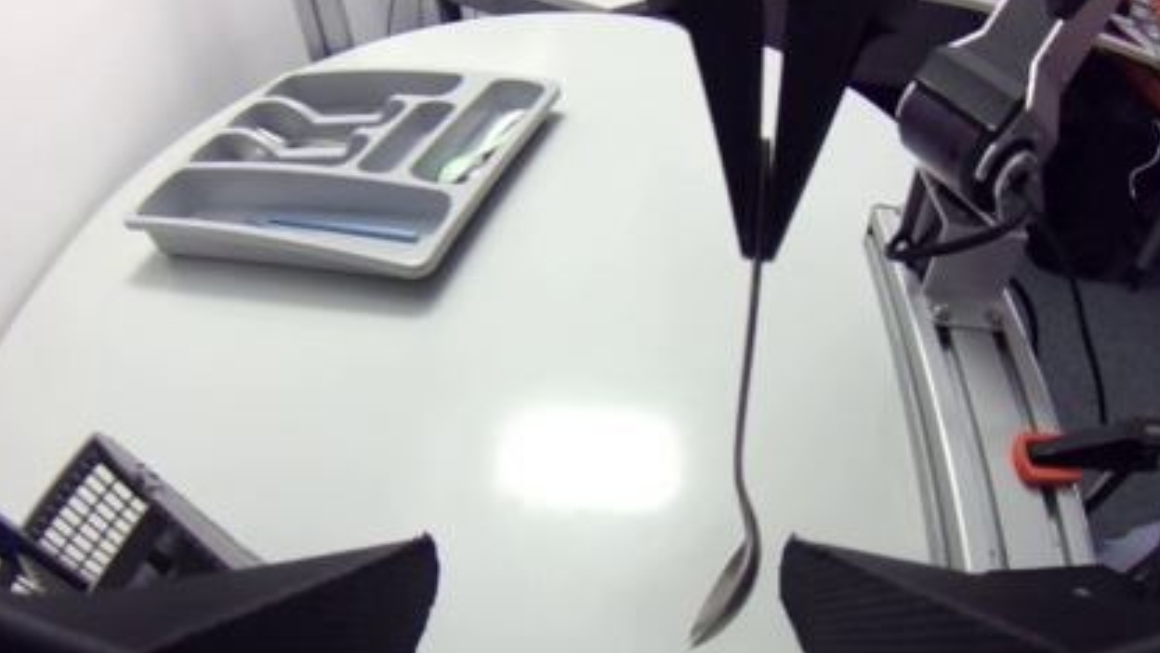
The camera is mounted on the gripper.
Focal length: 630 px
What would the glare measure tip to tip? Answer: 10.1 centimetres
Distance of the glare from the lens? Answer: 34.2 centimetres
